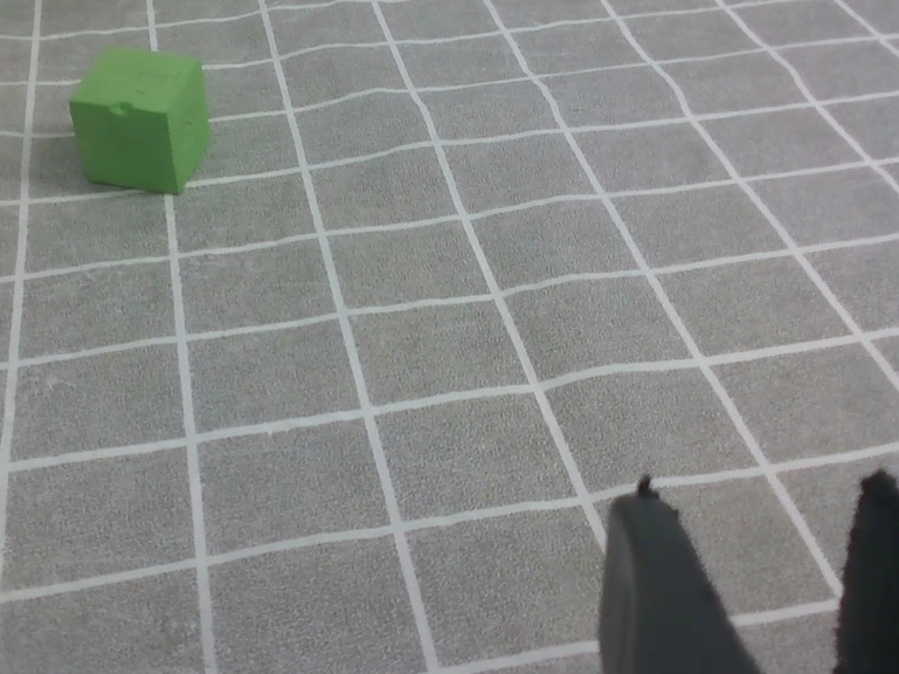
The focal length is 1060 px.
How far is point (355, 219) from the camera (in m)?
0.351
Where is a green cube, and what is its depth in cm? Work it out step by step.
Pixel: (142, 94)
Endpoints: (70, 110), (208, 129)
Apparent size = sqrt((208 - 70)^2 + (129 - 110)^2) = 139 px
Real size ≈ 4.8 cm
Depth = focal length * real size / apparent size = 1060 * 4.8 / 139 = 36.6 cm
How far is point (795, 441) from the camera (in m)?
0.276
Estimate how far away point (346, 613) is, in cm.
24.6
